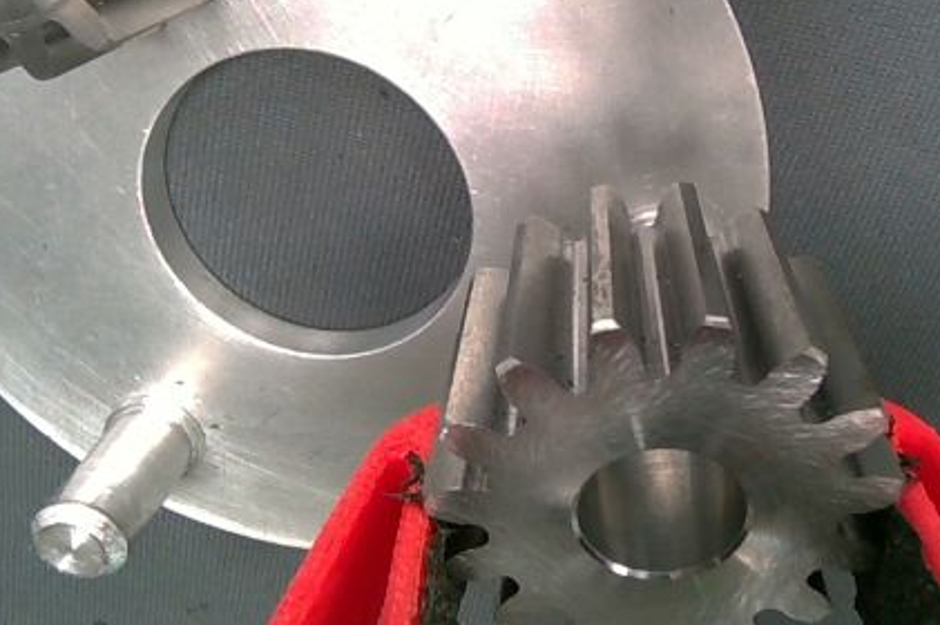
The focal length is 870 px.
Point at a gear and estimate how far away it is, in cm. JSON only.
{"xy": [659, 447], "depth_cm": 7.3}
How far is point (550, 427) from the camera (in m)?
0.073
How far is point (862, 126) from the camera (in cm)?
12.5
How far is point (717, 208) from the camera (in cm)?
12.4
